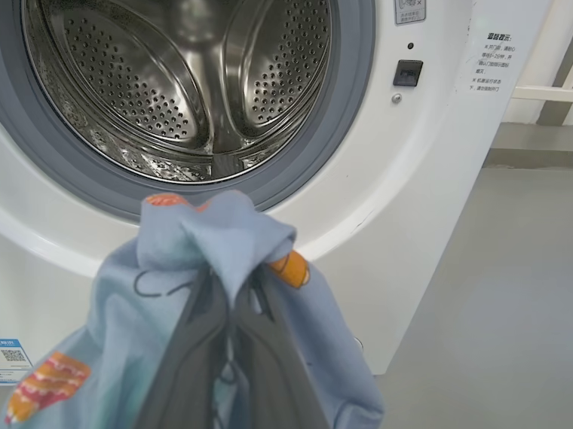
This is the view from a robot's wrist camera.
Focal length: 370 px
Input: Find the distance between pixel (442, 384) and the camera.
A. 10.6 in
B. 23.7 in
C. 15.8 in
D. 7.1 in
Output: B
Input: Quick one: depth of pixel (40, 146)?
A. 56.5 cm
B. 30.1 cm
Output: B
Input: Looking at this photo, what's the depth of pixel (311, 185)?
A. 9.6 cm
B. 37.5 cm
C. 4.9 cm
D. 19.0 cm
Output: B
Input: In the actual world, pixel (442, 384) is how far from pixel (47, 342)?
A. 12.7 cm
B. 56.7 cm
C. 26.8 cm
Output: B
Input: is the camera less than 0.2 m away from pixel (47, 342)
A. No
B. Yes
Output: A
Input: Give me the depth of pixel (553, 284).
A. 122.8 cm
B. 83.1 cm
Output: B
